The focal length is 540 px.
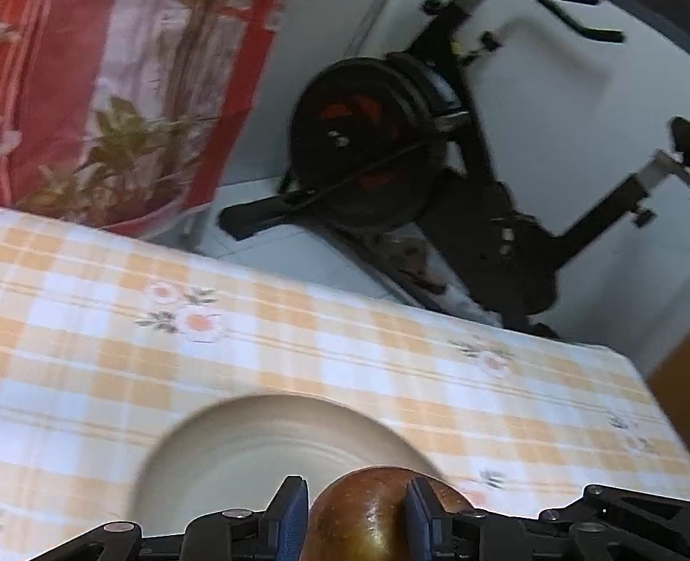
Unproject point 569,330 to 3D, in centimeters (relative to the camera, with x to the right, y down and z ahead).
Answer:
(64.8, 12.9, 146.2)

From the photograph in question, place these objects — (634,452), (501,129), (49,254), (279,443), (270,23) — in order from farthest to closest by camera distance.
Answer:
(501,129) > (270,23) > (634,452) > (49,254) > (279,443)

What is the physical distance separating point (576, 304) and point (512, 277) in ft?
1.06

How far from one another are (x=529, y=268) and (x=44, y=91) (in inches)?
41.04

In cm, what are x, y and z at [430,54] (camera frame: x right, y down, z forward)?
(20.3, -55.8, 122.9)

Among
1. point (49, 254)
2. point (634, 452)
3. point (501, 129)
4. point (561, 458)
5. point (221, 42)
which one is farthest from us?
point (501, 129)

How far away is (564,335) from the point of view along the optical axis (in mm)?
1477

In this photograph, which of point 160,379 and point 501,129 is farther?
point 501,129

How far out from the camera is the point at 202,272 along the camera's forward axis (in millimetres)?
421

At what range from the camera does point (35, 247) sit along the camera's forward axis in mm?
363

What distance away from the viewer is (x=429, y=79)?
1225 millimetres

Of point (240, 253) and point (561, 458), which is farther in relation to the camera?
point (240, 253)

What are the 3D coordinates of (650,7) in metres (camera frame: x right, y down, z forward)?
(0.844, -0.814, 1.212)

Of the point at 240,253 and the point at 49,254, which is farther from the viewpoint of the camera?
the point at 240,253

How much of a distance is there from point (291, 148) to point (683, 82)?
3.573 feet

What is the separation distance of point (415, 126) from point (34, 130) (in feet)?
2.92

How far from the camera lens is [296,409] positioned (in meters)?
0.31

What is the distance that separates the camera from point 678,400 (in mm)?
782

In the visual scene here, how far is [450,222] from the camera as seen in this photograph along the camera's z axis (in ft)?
4.35

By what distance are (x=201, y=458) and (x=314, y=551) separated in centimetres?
13.6

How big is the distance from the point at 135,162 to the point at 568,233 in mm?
896

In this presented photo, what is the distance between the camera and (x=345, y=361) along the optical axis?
40.2cm

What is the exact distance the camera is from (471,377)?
0.45 metres
